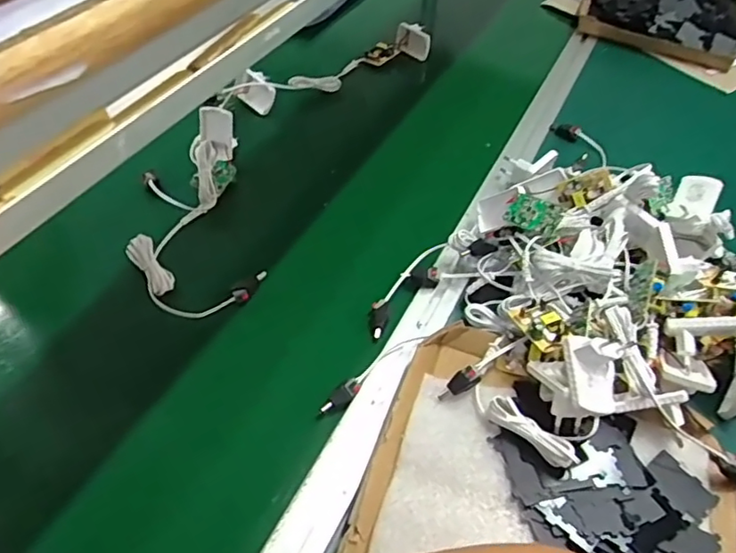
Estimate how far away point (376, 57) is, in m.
0.827
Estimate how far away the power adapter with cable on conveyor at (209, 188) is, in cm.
63.0
